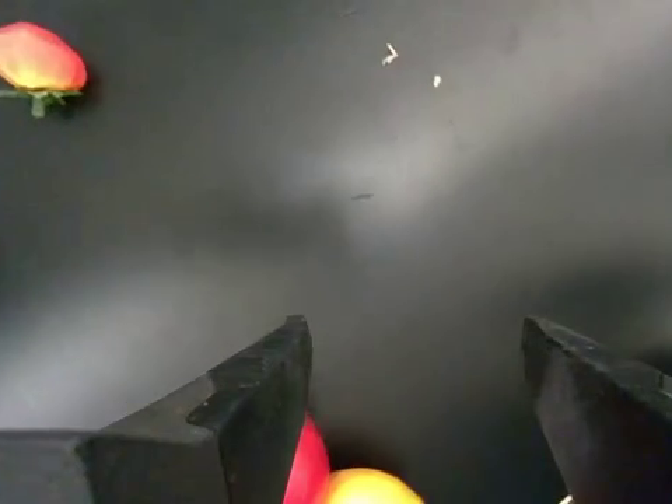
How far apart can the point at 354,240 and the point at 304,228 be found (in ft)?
0.096

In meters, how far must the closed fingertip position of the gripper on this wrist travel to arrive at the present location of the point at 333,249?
0.155

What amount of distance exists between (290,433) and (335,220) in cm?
17.7

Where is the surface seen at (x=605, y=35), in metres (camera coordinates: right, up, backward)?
(0.167, 0.135, -0.266)

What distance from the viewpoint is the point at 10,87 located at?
22.4 cm

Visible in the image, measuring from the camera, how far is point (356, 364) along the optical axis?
0.897ft

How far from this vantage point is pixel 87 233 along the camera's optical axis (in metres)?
0.239

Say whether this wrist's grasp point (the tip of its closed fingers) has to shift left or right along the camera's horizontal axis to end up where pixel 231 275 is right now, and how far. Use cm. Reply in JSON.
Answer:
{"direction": "left", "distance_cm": 7.6}

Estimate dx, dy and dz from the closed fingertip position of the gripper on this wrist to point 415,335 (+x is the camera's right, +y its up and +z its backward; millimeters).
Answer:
(29, -31, -168)

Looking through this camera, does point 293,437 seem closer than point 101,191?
Yes

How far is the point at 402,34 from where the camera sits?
0.247 metres

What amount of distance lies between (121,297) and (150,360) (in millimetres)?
38

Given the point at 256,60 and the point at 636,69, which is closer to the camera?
the point at 256,60

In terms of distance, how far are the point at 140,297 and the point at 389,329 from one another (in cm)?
13.9

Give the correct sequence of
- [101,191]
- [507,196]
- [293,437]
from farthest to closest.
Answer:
[507,196] > [101,191] > [293,437]

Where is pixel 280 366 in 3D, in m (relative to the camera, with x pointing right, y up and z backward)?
(-0.009, -0.020, -0.080)

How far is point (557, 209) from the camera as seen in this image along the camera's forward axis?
27.8 cm

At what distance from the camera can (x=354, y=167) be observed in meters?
0.254

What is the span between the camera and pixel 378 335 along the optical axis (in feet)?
0.895

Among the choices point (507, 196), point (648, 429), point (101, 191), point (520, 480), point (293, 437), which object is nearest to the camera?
point (648, 429)

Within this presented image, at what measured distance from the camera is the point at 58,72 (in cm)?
20.3

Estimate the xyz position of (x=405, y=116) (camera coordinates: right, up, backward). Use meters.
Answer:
(0.040, 0.076, -0.254)

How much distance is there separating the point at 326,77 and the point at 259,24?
4.2 cm

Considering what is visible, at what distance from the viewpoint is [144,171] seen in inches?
9.39

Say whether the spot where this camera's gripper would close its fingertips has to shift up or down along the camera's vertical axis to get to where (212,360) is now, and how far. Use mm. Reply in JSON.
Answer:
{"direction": "down", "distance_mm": 40}

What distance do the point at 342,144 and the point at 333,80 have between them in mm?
34

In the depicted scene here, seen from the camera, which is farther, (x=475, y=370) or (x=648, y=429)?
(x=475, y=370)
